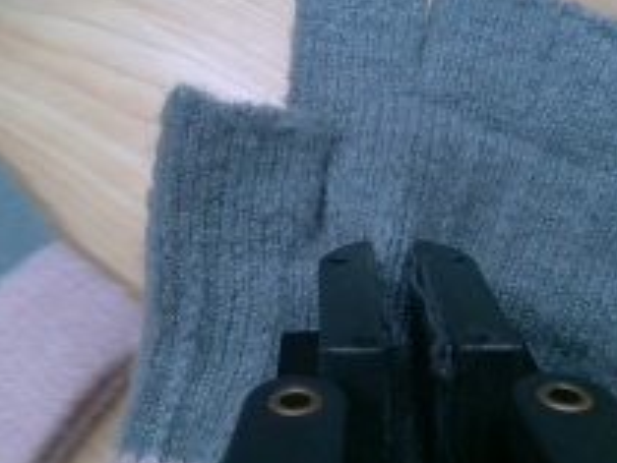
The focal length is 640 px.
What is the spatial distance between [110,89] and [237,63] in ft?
0.163

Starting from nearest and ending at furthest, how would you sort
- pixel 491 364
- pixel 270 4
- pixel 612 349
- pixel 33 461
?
pixel 491 364 → pixel 612 349 → pixel 33 461 → pixel 270 4

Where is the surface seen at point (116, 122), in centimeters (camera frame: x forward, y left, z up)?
(24.4, 7.1, 4.1)

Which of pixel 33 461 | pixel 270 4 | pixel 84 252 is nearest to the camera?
pixel 33 461

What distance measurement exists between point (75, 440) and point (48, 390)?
18 mm

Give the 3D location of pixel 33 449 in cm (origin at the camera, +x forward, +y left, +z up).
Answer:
(18.2, 7.7, -6.2)

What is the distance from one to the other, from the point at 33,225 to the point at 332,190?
0.482ft

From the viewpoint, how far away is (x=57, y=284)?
0.207 metres

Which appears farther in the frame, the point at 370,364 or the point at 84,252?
the point at 84,252

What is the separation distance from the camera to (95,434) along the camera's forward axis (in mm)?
196

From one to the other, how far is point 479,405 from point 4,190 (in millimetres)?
209

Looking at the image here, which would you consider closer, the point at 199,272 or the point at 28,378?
the point at 199,272

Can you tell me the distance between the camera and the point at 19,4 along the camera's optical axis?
0.902 ft

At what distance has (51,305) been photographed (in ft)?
0.664

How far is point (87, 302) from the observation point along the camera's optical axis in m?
0.203

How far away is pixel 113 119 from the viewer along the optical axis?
0.245 meters

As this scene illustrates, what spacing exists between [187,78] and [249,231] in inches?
6.23

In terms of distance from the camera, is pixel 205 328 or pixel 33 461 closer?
pixel 205 328

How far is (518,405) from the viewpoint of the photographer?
6.3 cm

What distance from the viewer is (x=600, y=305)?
106mm

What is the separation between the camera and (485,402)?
0.227 feet

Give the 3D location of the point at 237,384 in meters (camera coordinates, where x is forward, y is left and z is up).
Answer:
(0.103, 0.011, -0.025)

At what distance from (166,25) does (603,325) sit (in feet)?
0.702
